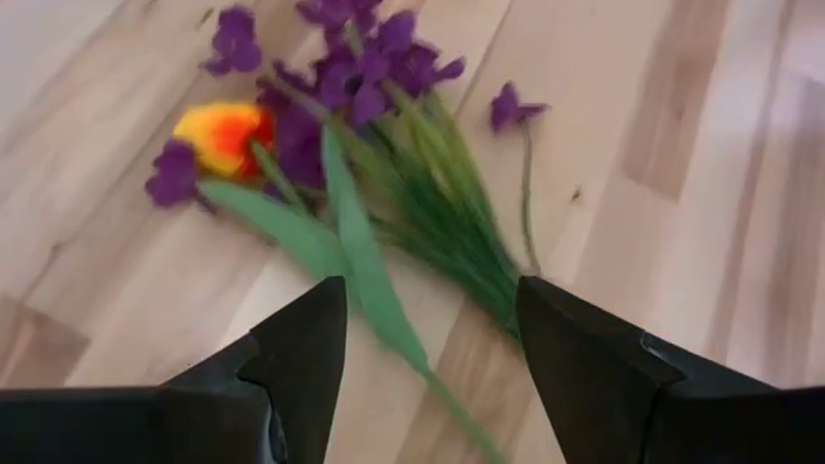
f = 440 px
Input: Depth estimate for the orange-yellow tulip at pixel 223,133, please.
Options: 180 mm | 88 mm
Output: 180 mm
Input: Depth estimate for the purple-bloomed stem at pixel 359,54, please.
Options: 282 mm | 194 mm
Output: 194 mm
Input: What would it take, sideways and vertically, for the arm to point at the orange-yellow tulip at pixel 223,133?
Options: left by 79 mm, then down by 28 mm | right by 79 mm, then down by 28 mm | right by 79 mm, then up by 28 mm | left by 79 mm, then up by 28 mm
Output: left by 79 mm, then up by 28 mm
Input: Is the purple-bloomed stem at pixel 359,54 to the gripper's left or to its right?
Options: left | right
Output: left
Input: Determine, in the wrist camera frame, whether the TCP must shift up or down to point straight at the purple-bloomed stem at pixel 359,54.
Options: down | up
Output: up
